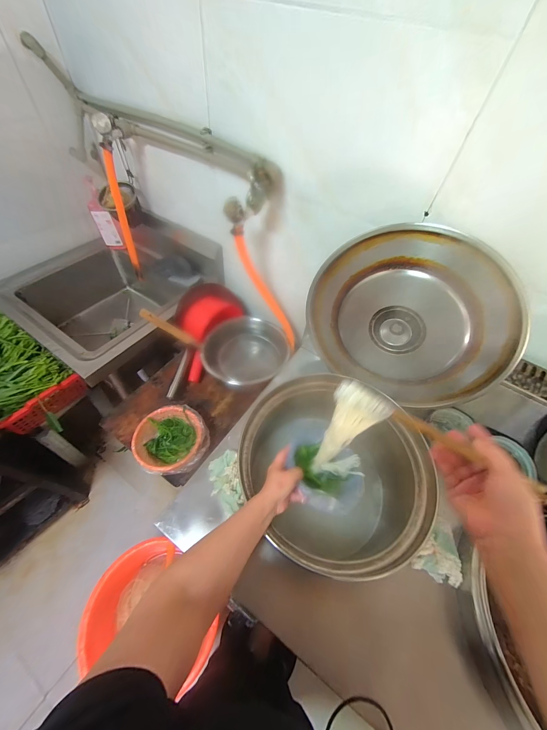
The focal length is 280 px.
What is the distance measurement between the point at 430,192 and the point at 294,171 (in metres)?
0.321

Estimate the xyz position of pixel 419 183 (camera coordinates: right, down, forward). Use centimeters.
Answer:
(29.8, -36.9, 56.3)

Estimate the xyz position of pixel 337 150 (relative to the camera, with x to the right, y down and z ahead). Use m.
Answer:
(0.144, -0.482, 0.620)

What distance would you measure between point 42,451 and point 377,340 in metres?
1.369

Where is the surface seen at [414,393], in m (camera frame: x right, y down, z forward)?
(0.354, 0.072, 0.692)

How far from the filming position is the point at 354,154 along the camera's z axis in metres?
0.607

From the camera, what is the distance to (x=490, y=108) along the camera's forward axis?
1.461 feet

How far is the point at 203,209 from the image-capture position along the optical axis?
1.080m

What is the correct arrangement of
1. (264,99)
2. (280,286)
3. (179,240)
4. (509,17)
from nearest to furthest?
(509,17) < (264,99) < (280,286) < (179,240)

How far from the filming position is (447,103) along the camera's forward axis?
472 mm

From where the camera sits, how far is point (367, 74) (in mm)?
518

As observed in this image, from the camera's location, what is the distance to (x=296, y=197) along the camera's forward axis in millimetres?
721

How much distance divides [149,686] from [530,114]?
2.975 feet

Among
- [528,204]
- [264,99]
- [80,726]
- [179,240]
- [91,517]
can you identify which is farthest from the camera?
[91,517]

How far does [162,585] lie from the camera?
33.9cm

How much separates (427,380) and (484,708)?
1.943 ft

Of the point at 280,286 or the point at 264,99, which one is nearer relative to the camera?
the point at 264,99

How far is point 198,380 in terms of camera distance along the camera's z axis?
96.0 centimetres

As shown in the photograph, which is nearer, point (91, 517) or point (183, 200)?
point (183, 200)

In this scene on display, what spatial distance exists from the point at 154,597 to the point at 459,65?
87.5 centimetres

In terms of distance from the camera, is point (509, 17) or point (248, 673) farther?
point (248, 673)

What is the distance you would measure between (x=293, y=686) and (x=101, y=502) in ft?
3.817

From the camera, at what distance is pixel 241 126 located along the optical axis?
2.316 feet
